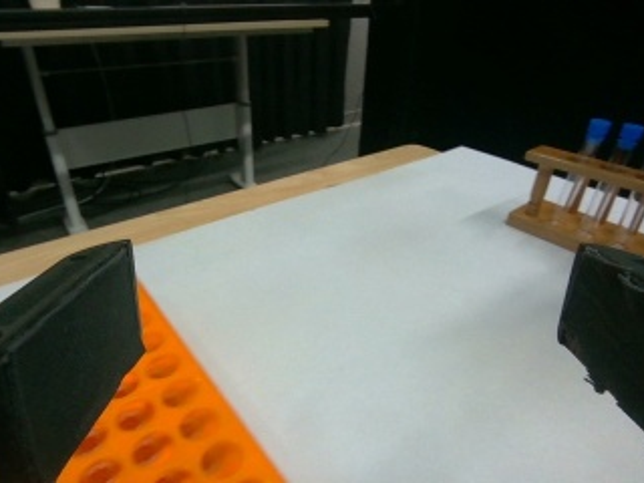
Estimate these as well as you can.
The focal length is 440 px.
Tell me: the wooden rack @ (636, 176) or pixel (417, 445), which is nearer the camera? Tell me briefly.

Should be pixel (417, 445).

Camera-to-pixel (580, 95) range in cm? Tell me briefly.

Estimated at 102.4 cm.

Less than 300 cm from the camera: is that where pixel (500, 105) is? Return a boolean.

true

